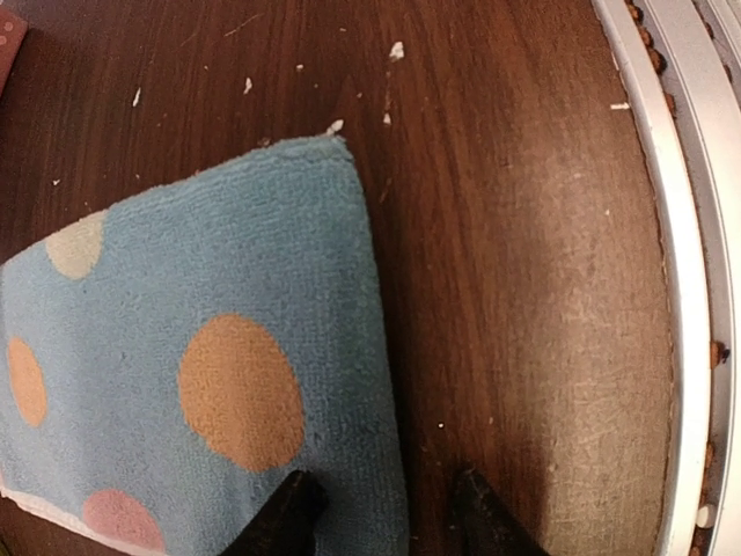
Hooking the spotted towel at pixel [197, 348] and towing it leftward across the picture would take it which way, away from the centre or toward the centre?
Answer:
away from the centre
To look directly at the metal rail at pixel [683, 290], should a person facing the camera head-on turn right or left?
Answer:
left
